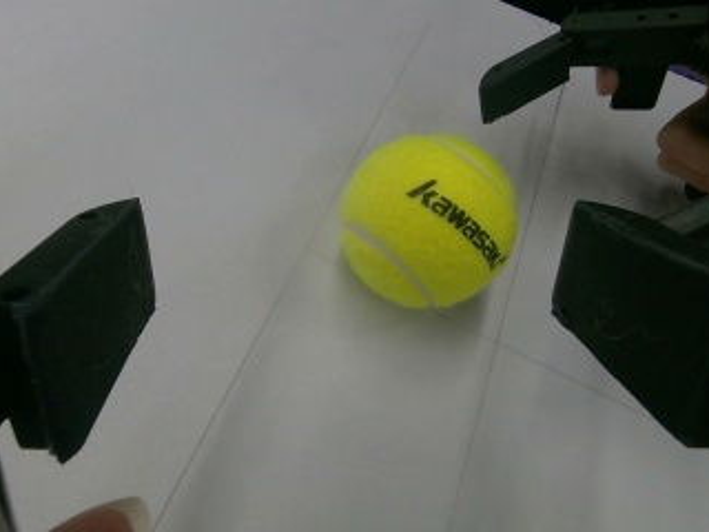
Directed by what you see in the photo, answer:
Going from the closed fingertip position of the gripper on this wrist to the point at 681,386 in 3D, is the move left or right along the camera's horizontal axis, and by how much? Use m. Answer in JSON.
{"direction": "right", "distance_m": 0.050}

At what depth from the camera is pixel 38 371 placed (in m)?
0.063

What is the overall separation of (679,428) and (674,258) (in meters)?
0.025

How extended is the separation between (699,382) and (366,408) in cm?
12.9

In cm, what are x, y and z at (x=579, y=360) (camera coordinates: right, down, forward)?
(9.9, 4.2, 21.9)

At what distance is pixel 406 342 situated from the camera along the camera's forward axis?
20.2 cm

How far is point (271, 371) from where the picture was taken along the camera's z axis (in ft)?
0.595

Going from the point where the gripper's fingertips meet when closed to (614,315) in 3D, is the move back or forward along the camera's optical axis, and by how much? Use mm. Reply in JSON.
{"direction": "back", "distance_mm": 24}

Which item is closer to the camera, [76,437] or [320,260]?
[76,437]

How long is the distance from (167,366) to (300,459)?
0.193ft

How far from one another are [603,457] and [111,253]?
7.96 inches

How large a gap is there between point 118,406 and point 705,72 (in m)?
0.256

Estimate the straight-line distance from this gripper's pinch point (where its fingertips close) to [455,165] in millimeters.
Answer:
74

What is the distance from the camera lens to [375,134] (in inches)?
10.01

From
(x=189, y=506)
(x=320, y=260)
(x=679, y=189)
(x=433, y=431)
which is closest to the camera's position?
(x=189, y=506)

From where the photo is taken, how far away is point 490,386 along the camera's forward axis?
0.202 metres

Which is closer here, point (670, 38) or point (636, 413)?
point (670, 38)

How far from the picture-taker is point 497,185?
16.9 centimetres

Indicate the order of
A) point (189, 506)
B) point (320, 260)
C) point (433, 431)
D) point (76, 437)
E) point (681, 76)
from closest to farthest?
point (76, 437) → point (189, 506) → point (433, 431) → point (320, 260) → point (681, 76)

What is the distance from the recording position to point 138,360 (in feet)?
0.559

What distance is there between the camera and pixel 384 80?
276mm

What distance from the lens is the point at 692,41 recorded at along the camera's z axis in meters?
0.191

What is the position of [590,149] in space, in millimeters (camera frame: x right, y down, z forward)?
(137, -68, 289)

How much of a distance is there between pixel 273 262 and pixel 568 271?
0.132 meters

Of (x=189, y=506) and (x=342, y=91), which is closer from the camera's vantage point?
(x=189, y=506)

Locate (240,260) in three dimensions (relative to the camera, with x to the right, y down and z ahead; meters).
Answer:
(-0.048, -0.002, 0.200)

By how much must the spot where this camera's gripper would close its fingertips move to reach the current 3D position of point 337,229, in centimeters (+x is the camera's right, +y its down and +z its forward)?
(-0.5, -1.2, 11.2)
